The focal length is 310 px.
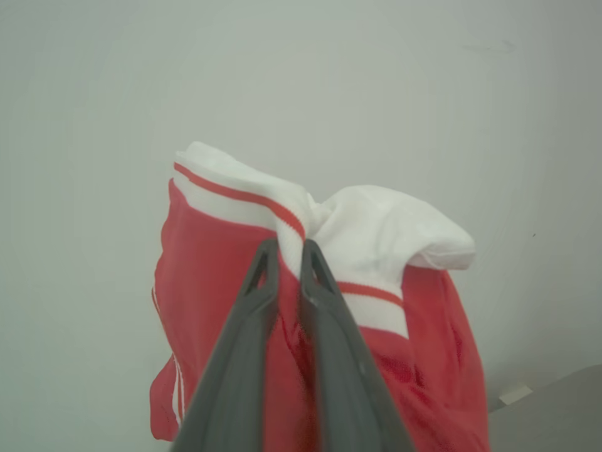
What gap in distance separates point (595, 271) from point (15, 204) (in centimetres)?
106.0

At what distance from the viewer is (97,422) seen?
0.350m

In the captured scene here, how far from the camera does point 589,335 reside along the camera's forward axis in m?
0.779

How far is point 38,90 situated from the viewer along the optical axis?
0.271 meters

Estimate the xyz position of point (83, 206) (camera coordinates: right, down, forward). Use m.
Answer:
(-0.231, -0.021, 0.303)

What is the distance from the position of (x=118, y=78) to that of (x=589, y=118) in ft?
2.506

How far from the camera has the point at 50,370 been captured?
31.8 centimetres

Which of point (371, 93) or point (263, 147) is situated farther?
point (371, 93)

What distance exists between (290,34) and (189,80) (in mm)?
135

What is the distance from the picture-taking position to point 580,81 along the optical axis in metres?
0.545

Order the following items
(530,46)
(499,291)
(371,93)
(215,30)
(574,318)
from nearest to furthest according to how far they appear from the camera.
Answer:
(215,30) < (371,93) < (530,46) < (499,291) < (574,318)

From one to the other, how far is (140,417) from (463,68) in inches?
26.33

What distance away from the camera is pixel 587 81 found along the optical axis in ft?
1.805

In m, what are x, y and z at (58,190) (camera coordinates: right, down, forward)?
(-0.250, -0.037, 0.291)

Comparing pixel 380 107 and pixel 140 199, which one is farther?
pixel 380 107

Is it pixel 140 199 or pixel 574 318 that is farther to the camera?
pixel 574 318

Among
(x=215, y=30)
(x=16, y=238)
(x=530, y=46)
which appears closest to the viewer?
(x=16, y=238)

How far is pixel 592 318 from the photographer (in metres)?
0.762

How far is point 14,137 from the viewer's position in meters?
0.269

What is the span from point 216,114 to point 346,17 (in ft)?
0.678

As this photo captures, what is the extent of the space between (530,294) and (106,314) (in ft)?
2.550

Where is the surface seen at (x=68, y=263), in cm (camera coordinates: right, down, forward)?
(-25.4, 4.1, 30.7)

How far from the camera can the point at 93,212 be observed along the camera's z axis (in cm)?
30.8
